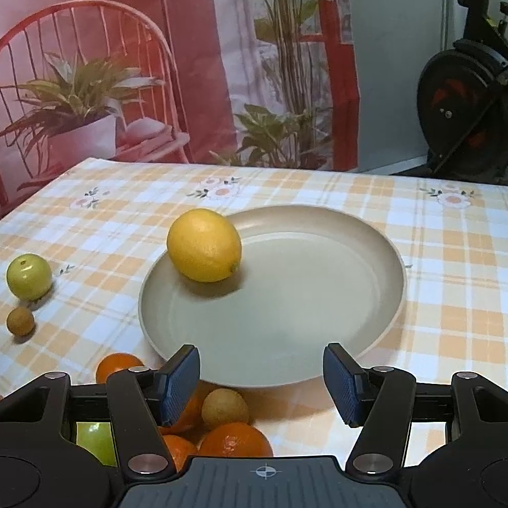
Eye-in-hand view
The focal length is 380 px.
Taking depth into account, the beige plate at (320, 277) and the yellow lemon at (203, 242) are 9.5 cm apart.
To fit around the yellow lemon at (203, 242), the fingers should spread 6.0 cm.
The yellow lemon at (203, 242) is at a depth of 29.0 cm.
